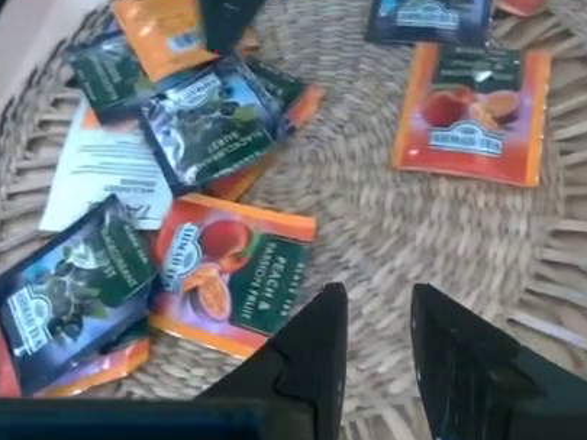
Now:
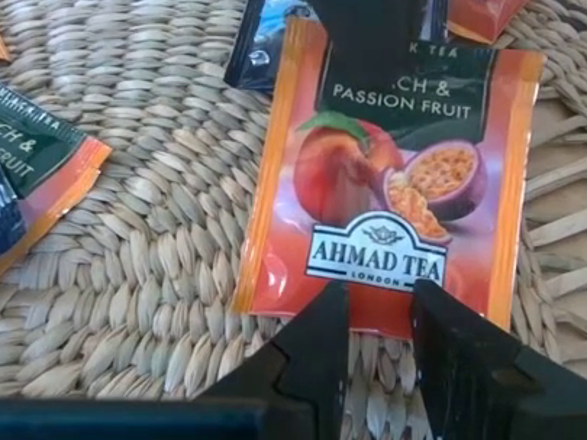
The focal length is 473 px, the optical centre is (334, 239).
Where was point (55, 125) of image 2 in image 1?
[290, 80]
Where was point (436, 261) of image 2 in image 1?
[497, 141]
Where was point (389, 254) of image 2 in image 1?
[471, 138]
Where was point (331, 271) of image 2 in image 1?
[442, 146]
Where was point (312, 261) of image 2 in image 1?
[431, 142]
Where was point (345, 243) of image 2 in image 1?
[448, 134]
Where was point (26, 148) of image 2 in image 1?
[277, 92]
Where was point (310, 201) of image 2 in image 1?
[434, 115]
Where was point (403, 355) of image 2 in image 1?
[482, 191]
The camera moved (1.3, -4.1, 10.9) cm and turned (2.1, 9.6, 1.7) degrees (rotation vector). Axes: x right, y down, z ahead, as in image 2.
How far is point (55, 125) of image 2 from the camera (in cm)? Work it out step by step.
Match in image 1: (290, 80)
Lens distortion: small
Corrected for the turn = (290, 80) rotated by (-2.1, -9.6, -1.7) degrees = (204, 97)
Disparity in x = 204 - 55 = 149 px
Pixels from centre = 204 - 334 = -130 px
Depth = (focal length * move right - pixels from centre * move ahead) / disparity = (473 * 1.3 - (-130) * 10.9) / 149 = (614.9 - (-1417)) / 149 = 2031.9 / 149 = 13.6 cm
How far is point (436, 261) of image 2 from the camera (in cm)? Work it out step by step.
Match in image 1: (497, 141)
Lens distortion: small
Corrected for the turn = (497, 141) rotated by (-2.1, -9.6, -1.7) degrees = (409, 159)
Disparity in y = 159 - 261 = -102 px
Pixels from centre = 159 - 239 = -80 px
Depth = (focal length * move down - pixels from centre * move ahead) / disparity = (473 * (-4.1) - (-80) * 10.9) / (-102) = (-1939.3 - (-872)) / (-102) = -1067.3 / (-102) = 10.5 cm
